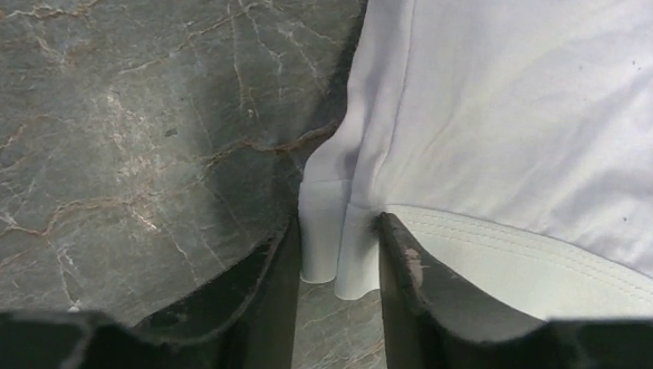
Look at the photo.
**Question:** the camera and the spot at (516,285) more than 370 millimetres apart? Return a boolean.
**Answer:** false

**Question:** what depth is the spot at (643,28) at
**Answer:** 15.0 centimetres.

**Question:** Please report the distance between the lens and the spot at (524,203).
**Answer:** I'd say 15.7 centimetres.

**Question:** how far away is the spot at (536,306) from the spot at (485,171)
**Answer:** Straight line: 5.3 centimetres.

